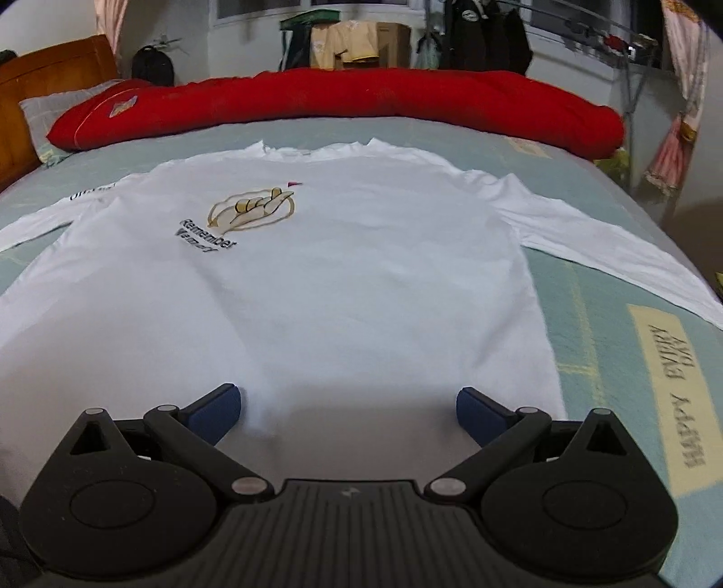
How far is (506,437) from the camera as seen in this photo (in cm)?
7.3

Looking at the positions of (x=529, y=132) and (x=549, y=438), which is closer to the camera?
(x=549, y=438)

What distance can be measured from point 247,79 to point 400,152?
57.2 centimetres

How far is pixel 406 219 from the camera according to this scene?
0.868 feet

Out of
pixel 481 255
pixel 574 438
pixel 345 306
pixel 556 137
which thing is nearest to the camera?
pixel 574 438

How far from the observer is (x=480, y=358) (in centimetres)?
16.5

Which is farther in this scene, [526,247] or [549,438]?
[526,247]

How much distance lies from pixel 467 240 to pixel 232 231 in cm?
18.3

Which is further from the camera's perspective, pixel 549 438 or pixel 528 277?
pixel 528 277

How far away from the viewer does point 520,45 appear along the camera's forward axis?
1.265 m

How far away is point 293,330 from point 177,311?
7.6 cm

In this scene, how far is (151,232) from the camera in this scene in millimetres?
257

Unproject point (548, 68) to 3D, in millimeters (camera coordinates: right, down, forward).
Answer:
(1377, -1690, 1577)

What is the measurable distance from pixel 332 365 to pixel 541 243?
21.0cm

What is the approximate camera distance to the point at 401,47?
1.408 m

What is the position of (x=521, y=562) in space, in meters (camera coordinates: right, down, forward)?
(0.025, 0.037, 0.034)

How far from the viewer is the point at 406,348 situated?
0.558 feet

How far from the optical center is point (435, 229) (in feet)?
0.833

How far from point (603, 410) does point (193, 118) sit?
35.09 inches

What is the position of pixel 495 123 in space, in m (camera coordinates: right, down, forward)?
(0.310, -0.404, 0.593)

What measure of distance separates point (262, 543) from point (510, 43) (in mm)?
2165

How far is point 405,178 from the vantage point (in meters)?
0.331

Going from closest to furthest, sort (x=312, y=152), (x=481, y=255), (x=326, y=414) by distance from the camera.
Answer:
(x=326, y=414) → (x=481, y=255) → (x=312, y=152)
